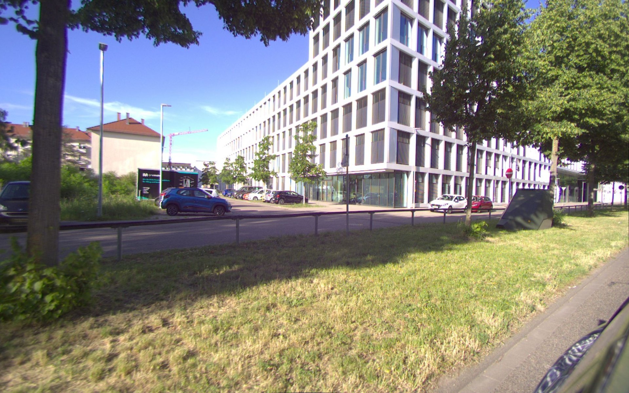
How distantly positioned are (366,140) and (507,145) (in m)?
27.4

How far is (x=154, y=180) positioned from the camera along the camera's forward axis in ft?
77.4

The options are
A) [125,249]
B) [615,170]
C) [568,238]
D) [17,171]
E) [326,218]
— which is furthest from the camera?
[615,170]

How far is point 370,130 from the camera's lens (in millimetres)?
29937

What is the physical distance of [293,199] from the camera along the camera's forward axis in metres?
34.4

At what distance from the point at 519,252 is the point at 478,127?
13.0ft

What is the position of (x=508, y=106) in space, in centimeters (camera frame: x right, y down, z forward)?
(566, -236, 929)

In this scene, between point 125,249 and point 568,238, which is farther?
point 568,238

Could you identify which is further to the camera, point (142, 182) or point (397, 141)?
point (397, 141)

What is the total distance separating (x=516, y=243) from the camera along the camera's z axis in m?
8.65

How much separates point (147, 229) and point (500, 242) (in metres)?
11.2

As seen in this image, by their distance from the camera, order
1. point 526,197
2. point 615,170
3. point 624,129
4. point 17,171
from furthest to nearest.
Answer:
point 615,170 → point 17,171 → point 624,129 → point 526,197

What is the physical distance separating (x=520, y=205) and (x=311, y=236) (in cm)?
962

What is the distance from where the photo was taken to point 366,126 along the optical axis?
30.2 m

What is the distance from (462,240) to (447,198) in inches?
760

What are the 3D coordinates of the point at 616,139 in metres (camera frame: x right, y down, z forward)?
(20.35, -3.43, 21.60)

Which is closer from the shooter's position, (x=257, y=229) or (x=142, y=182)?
(x=257, y=229)

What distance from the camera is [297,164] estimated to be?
93.6 feet

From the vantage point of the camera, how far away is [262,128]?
61.4m

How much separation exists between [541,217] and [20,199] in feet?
61.7

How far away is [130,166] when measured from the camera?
67701 millimetres

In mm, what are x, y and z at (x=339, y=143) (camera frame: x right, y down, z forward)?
(3088, -5081, 34829)

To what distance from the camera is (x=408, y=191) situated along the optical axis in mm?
30087
